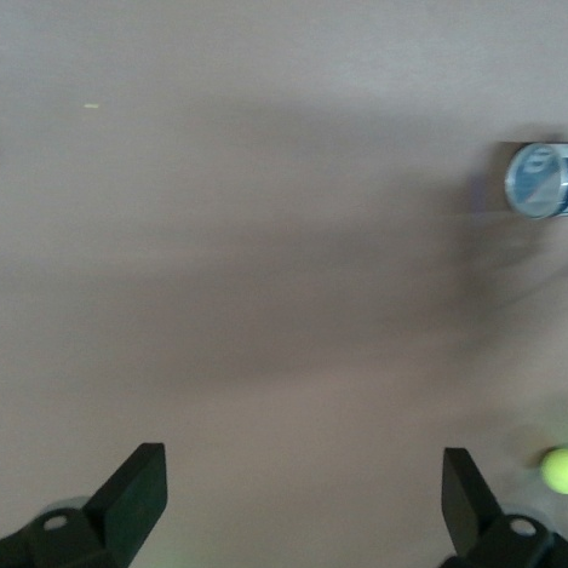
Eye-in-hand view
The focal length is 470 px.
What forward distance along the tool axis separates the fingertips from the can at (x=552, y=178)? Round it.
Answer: ~12 in
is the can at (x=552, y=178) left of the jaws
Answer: no
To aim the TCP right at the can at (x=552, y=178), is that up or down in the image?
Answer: up
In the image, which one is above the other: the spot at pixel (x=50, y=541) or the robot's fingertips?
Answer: the robot's fingertips
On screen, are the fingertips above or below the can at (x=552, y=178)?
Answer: below
